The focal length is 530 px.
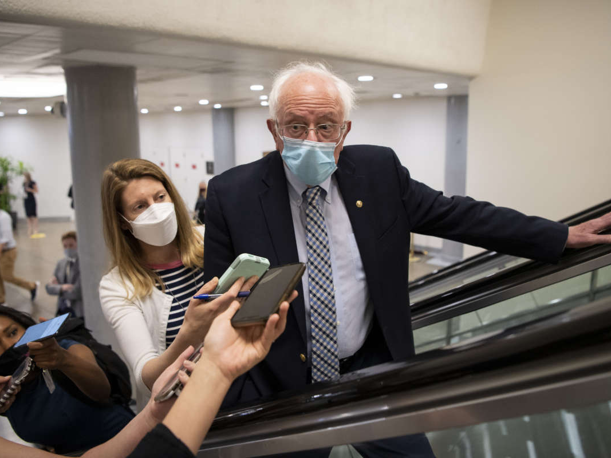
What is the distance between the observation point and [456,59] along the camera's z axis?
6423mm

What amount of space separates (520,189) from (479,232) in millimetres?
5071

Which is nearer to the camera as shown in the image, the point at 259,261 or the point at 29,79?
the point at 259,261

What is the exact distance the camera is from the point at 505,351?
1.02m

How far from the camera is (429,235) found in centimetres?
224

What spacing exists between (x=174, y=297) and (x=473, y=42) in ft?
18.6

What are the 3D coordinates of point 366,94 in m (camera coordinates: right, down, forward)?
(1.28, -2.83, 11.05)

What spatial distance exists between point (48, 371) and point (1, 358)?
462 mm

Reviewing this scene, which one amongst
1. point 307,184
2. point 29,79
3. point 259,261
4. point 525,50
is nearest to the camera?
point 259,261

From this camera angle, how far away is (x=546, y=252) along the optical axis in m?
1.99

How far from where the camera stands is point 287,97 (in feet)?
6.27

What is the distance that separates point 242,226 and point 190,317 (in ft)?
1.34

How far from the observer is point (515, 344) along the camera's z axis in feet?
3.33

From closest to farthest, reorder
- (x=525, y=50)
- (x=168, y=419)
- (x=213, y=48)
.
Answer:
1. (x=168, y=419)
2. (x=213, y=48)
3. (x=525, y=50)

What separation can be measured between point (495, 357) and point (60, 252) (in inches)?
575

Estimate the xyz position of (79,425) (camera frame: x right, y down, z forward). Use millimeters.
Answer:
(-1047, 912, 2437)

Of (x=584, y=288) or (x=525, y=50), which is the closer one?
(x=584, y=288)

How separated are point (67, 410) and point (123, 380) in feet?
1.01

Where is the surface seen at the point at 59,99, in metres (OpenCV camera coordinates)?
(-5.08, -2.68, 10.84)

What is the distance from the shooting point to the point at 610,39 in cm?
550

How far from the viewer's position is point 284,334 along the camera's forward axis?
1.88 meters

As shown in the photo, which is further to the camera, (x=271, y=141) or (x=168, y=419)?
(x=271, y=141)

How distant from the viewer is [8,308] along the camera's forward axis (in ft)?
8.82
